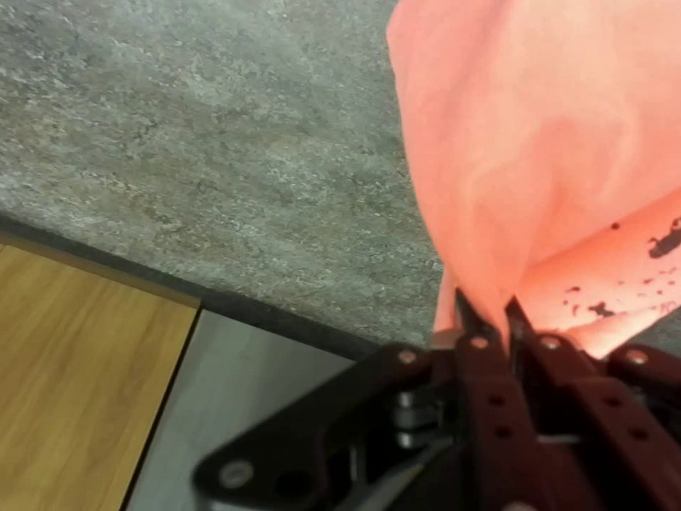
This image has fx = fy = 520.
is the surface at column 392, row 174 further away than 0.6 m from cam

Yes

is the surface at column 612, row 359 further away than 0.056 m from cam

Yes

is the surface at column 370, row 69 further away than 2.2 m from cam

No

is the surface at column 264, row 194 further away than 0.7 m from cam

Yes

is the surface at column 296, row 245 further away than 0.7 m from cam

Yes

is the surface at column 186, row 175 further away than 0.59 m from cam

Yes

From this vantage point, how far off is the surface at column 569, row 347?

0.12 m

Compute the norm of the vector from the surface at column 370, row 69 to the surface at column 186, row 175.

0.53 m

